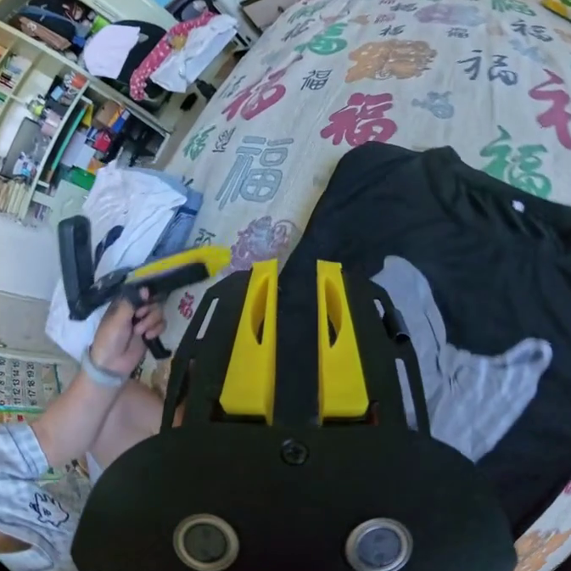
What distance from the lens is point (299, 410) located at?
0.769ft

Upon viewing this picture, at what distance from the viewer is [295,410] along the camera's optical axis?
0.24 metres

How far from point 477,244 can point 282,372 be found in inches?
9.16

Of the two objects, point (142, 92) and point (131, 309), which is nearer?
point (131, 309)

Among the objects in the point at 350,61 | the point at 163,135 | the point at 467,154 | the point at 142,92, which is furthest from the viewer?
the point at 163,135

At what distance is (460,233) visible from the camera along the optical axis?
17.9 centimetres

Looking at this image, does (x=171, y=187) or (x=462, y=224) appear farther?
(x=171, y=187)

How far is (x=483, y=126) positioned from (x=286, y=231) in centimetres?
27.9

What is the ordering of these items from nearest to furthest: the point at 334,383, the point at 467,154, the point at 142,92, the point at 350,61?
the point at 334,383
the point at 467,154
the point at 350,61
the point at 142,92

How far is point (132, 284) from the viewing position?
0.21 m

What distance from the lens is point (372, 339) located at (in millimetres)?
77

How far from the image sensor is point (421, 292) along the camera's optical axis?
192 millimetres

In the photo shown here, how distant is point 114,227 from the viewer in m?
0.28

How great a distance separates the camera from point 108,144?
132.8 cm

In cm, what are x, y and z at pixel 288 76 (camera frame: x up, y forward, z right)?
(39.5, 34.5, 0.1)

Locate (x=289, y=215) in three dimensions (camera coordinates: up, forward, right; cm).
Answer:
(8.8, 29.1, 0.5)

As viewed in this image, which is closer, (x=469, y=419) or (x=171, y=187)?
(x=469, y=419)

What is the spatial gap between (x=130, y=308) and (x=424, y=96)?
442mm

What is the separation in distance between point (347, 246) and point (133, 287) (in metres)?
0.21

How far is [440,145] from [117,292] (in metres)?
0.39

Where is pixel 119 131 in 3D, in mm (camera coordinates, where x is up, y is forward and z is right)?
(999, 1166, -1142)

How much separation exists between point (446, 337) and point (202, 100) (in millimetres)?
1913

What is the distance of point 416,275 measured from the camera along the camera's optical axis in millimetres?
194
